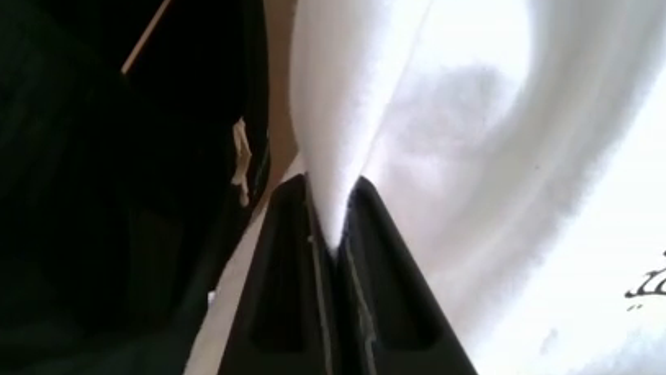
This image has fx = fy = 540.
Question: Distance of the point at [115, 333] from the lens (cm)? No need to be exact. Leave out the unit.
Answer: 28

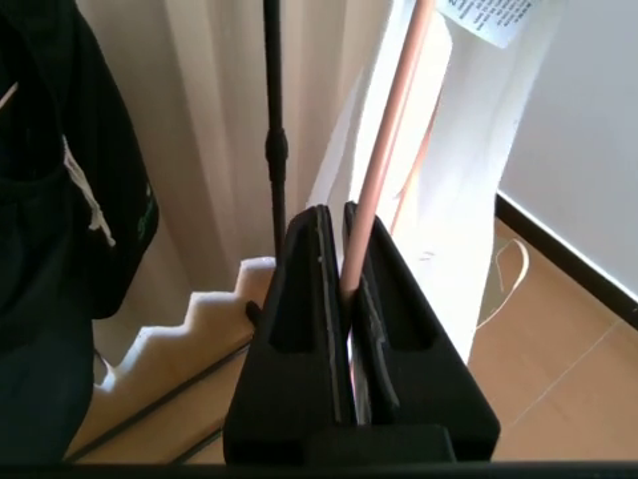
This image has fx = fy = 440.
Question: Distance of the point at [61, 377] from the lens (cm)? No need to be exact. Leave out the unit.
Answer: 51

